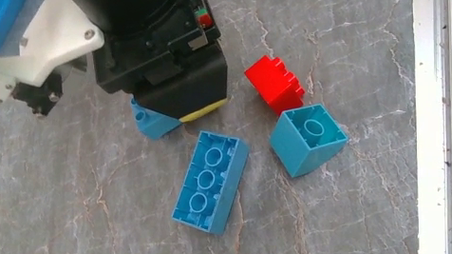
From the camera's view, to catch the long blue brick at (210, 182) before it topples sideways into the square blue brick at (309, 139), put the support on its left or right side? right
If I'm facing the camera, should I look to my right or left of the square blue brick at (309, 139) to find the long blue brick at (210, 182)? right
